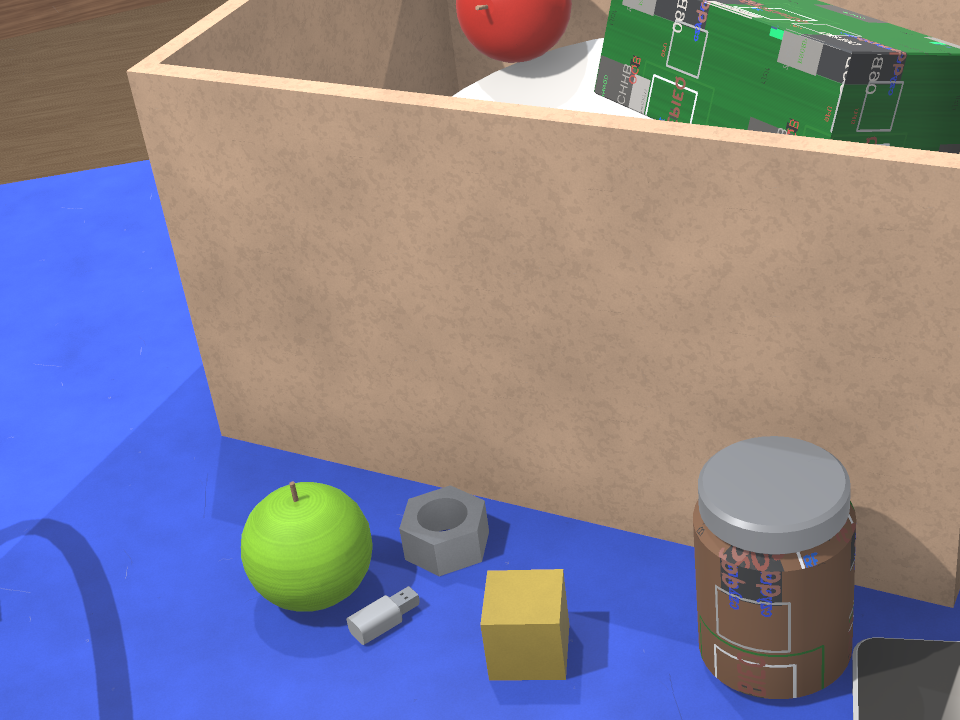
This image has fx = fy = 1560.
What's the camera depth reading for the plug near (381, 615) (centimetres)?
Roughly 71.8 cm.
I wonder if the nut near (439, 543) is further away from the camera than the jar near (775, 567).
Yes.
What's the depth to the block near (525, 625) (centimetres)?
It's roughly 67.0 cm from the lens.
